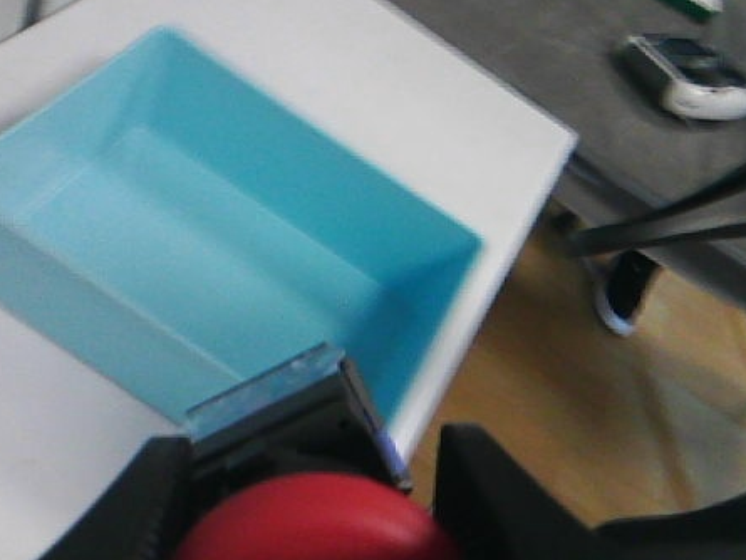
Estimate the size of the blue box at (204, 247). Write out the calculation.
Real span ≈ 30.7 cm
Edges: (20, 122), (408, 386)
Span in pixels = √((408 - 20)² + (386 - 122)²) = 469 px
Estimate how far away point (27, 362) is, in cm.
55.6
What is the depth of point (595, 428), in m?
1.727
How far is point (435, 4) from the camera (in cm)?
101.3
